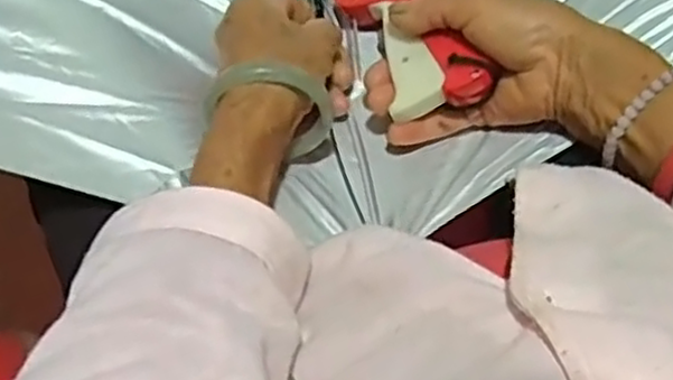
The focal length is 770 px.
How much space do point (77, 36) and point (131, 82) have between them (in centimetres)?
3.9

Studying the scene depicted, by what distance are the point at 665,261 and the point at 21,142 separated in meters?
0.304

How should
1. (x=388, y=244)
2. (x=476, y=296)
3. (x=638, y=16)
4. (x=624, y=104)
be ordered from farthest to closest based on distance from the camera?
(x=638, y=16) → (x=624, y=104) → (x=388, y=244) → (x=476, y=296)

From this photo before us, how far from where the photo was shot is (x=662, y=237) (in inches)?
12.08

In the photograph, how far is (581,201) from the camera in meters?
0.339

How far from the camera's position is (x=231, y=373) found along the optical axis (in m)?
0.289

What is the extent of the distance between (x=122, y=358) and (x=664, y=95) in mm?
271

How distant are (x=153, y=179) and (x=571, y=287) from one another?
8.71 inches

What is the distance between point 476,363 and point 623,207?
0.117 meters

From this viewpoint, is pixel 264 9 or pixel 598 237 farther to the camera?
pixel 264 9

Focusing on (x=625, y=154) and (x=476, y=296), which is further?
(x=625, y=154)

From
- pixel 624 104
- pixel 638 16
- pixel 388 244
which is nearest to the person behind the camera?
pixel 388 244

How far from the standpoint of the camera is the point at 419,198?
0.433m

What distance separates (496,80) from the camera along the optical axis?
423mm

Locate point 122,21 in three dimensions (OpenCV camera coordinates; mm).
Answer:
(-121, -96, 453)

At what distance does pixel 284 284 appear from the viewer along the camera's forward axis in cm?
34.1

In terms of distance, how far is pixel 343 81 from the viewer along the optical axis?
0.471 meters

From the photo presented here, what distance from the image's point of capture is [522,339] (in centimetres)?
25.8

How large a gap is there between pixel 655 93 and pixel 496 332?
17.2 cm

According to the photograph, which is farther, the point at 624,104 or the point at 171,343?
the point at 624,104

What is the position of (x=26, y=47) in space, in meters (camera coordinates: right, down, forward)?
(-0.164, -0.076, 0.427)

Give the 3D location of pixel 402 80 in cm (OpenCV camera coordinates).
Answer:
(3.8, -6.3, 43.9)

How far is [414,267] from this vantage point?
1.043ft
